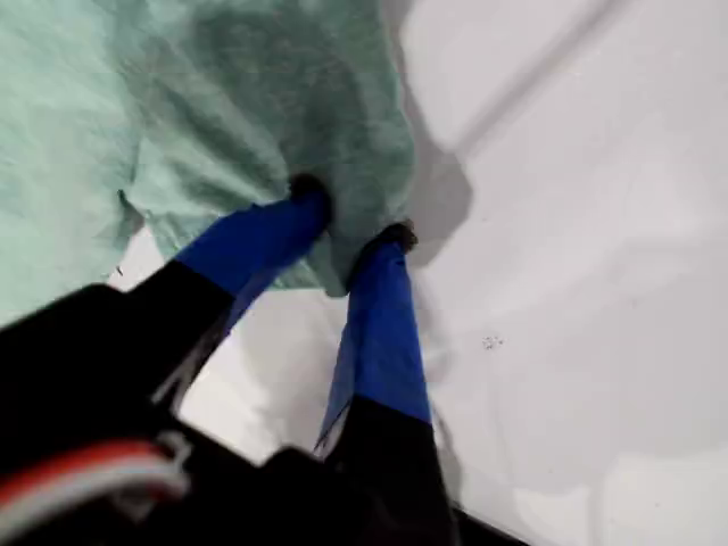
Q1. What's the 3D distance pixel (453, 50) to pixel (294, 372)? A rough figure will do.
A1. 6 in.

Q2. What's the 3D distance pixel (230, 416) to pixel (575, 321)? A rough figure will do.
A2. 7 in.

Q3. What's the 3D distance pixel (488, 189) to pixel (678, 143)? A rough figure will do.
A3. 2 in.

Q4. If you measured from the camera, would pixel (294, 372) or pixel (678, 143) be closer?
A4. Pixel (678, 143).

Q5. Tell me the depth offset from pixel (575, 321) to pixel (230, 416). A rough figure will do.
A5. 4 in.

Q6. Check whether the distance from the camera to pixel (488, 189) exceeds 9 in. Answer yes or no.
A6. No.

Q7. Pixel (453, 50) is how far from the camera? A rough figure will do.
A7. 6 in.

Q8. the depth at pixel (626, 212)? A rough figure will do.
A8. 6 in.

